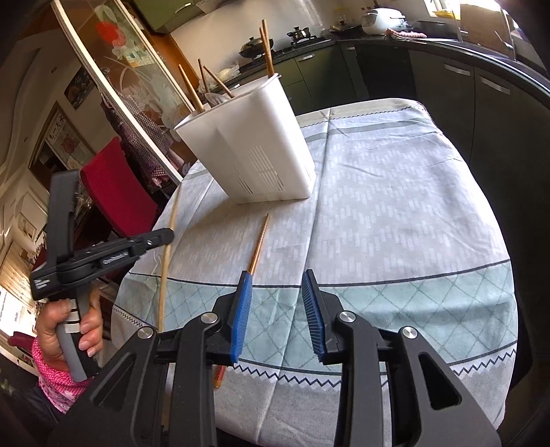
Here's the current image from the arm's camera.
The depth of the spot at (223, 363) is 0.07 m.
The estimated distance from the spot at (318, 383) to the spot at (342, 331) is 0.11 m.
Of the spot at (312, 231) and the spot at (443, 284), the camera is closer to the spot at (443, 284).
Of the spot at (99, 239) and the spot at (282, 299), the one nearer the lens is the spot at (282, 299).
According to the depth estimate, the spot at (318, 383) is 0.14 m from the camera.
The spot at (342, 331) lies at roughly 0.07 m from the camera.
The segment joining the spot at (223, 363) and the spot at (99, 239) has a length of 2.29 m.
